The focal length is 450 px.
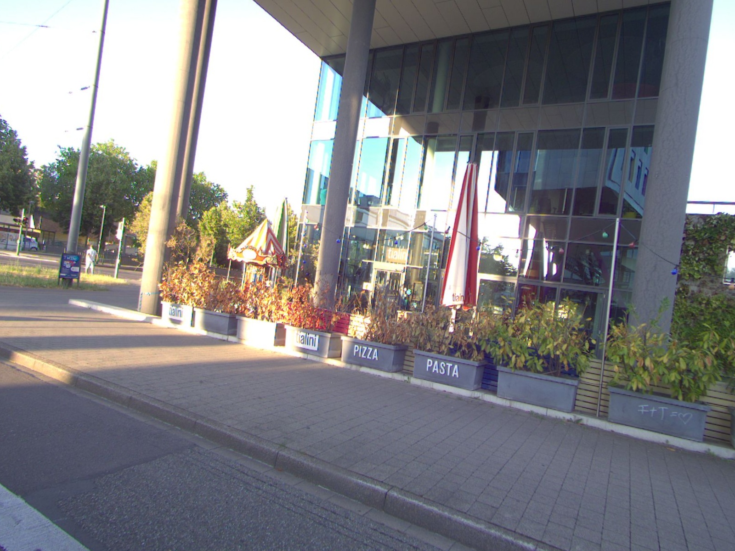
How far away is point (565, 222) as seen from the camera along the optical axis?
14108 millimetres

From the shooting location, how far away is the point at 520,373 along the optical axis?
6.04m

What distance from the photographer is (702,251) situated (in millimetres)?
16419

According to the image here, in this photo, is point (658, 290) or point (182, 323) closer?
point (658, 290)

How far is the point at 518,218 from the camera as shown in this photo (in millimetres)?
14857

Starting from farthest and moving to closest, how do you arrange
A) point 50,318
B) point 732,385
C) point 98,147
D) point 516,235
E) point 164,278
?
point 98,147, point 516,235, point 164,278, point 50,318, point 732,385

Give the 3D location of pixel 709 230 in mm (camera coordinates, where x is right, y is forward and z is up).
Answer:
(12262, 16195, 1544)

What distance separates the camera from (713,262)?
53.1 ft

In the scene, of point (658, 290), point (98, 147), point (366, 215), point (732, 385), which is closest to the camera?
point (732, 385)

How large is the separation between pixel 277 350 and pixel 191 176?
7.91 metres

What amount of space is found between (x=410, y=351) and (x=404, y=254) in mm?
9976

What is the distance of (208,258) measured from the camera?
1199 cm

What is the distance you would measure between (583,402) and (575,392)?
21.0 inches

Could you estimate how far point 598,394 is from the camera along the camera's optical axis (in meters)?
6.09

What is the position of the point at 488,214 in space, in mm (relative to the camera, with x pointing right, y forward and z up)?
(4109, 15408, 1974)

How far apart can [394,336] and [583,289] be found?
8899 millimetres

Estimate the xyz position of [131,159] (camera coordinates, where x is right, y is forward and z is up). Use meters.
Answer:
(-36.32, 70.56, 17.23)

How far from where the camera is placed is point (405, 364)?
24.5ft

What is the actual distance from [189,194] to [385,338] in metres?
9.40

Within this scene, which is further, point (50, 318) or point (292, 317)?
point (50, 318)

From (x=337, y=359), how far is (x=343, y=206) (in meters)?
5.23

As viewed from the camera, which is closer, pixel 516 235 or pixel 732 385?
pixel 732 385

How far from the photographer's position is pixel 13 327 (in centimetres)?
766
